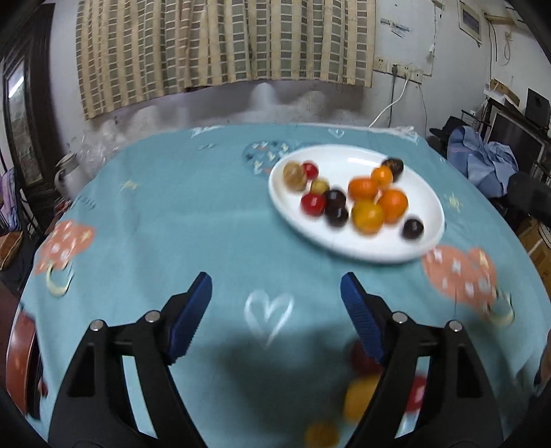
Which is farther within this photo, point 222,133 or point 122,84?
point 122,84

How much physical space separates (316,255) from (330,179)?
15.4 centimetres

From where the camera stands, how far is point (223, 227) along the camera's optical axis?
0.831 ft

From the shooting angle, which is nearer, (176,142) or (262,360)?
(262,360)

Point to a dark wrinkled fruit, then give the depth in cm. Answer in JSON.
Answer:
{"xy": [395, 165], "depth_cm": 30.4}

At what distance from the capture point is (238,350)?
15.0 cm

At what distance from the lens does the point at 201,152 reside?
40.6 centimetres

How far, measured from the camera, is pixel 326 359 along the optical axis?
14.2cm

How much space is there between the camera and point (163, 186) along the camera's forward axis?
0.32 m

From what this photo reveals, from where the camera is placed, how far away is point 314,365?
0.456 feet

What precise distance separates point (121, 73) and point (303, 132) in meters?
0.94

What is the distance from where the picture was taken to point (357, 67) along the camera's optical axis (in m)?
0.69

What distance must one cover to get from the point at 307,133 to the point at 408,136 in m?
0.31

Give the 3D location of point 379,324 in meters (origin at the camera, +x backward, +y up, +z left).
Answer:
(-0.068, -0.041, -0.041)

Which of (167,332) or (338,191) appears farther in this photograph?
(338,191)

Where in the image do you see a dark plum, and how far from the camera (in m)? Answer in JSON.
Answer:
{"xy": [336, 215], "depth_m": 0.236}

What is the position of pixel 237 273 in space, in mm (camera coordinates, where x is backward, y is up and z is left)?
(-207, -55, 39)

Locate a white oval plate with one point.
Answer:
(378, 250)

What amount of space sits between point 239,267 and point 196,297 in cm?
12.6

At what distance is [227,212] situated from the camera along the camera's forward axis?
273 millimetres
